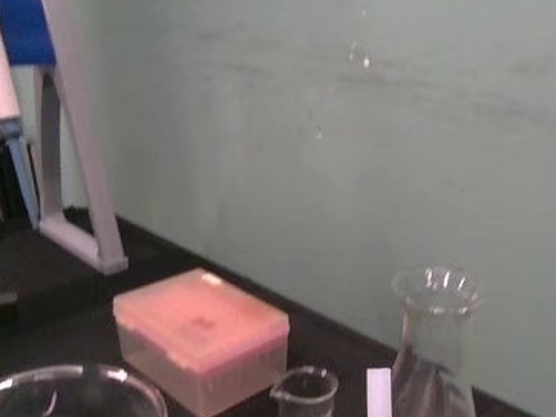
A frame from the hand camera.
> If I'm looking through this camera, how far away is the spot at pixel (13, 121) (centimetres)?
57.3 cm.
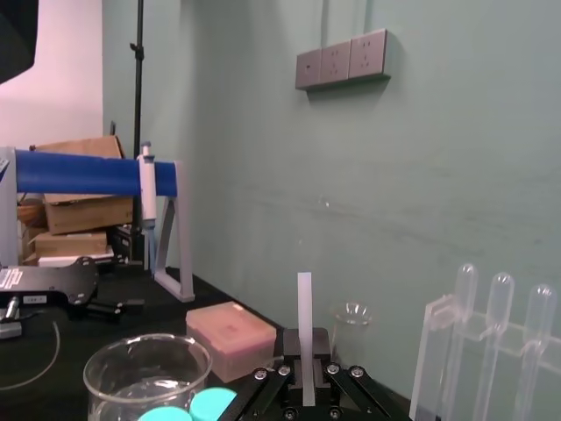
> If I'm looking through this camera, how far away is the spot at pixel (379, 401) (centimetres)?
13.0 cm.
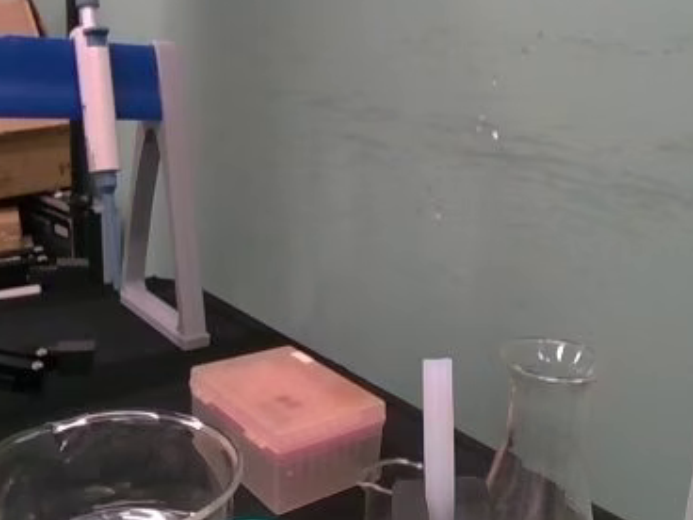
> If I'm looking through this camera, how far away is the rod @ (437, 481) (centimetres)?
16.1 cm.
